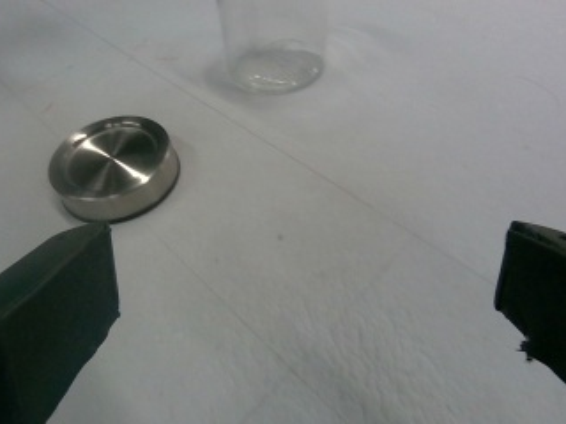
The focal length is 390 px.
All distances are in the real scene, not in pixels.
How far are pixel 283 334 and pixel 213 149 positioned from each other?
131mm

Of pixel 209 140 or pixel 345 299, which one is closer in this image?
pixel 345 299

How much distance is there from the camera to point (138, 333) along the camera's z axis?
17.6 centimetres

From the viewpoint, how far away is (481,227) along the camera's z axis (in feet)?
0.661

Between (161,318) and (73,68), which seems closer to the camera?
(161,318)

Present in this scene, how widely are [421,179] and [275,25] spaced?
0.476 ft

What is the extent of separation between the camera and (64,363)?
0.217 feet

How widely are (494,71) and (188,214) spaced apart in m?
0.241

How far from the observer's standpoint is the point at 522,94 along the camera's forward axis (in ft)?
0.868

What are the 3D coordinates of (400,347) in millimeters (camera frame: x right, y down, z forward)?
(50, 58, 166)

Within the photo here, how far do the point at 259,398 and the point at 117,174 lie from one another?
0.460 ft

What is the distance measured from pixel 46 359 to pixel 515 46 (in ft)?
1.173

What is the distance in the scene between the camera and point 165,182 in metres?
0.218

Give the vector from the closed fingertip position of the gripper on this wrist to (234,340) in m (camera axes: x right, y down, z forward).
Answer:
(-0.027, 0.051, 0.059)

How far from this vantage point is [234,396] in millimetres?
157

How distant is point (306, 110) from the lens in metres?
0.268

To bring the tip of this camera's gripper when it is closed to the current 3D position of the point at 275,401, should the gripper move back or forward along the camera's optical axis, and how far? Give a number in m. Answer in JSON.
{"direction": "forward", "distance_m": 0.043}

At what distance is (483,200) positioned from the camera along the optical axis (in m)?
0.212

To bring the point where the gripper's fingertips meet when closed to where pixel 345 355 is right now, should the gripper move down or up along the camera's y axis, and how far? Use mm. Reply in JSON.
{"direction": "down", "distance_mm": 55}

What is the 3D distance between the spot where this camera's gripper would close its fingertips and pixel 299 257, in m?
0.085

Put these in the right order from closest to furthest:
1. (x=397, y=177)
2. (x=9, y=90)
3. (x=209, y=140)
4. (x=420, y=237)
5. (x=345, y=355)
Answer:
(x=345, y=355), (x=420, y=237), (x=397, y=177), (x=209, y=140), (x=9, y=90)

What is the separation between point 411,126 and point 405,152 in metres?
0.026

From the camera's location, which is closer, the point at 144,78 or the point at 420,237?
the point at 420,237

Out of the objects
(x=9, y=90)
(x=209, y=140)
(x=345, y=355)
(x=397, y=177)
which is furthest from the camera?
(x=9, y=90)

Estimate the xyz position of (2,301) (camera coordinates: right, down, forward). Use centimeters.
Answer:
(-4.3, 1.4, 5.7)

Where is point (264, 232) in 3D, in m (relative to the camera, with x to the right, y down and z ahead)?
(-0.010, 0.011, 0.206)

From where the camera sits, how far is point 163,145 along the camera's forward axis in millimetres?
223
